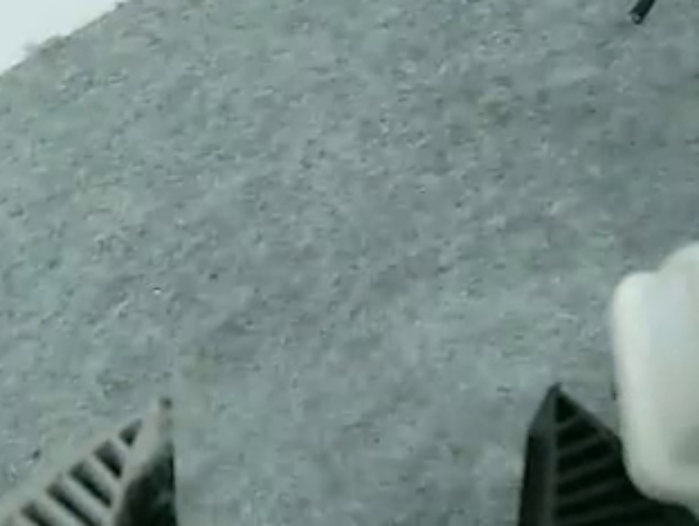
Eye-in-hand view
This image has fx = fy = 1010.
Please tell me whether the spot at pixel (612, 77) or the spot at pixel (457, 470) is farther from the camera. the spot at pixel (612, 77)
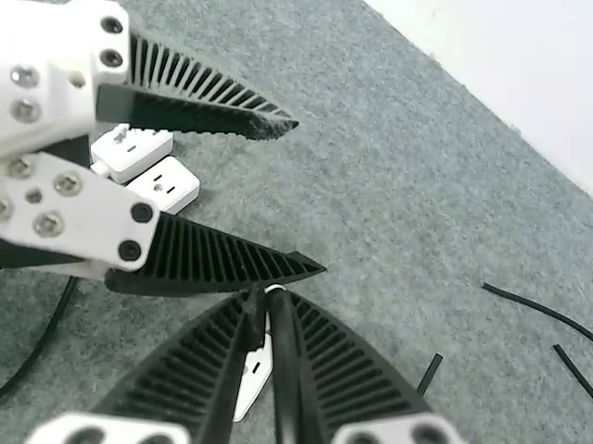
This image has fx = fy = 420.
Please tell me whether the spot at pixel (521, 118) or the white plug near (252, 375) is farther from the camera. the spot at pixel (521, 118)
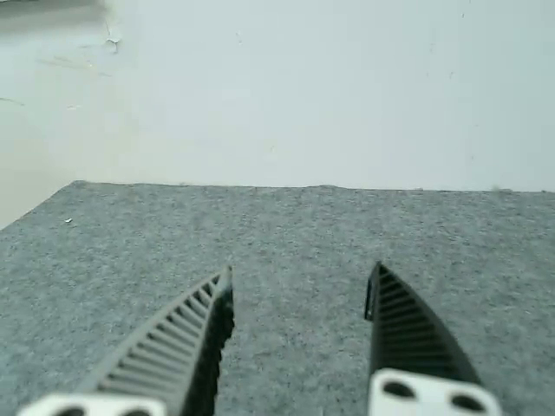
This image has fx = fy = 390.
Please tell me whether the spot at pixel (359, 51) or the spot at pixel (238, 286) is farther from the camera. the spot at pixel (359, 51)
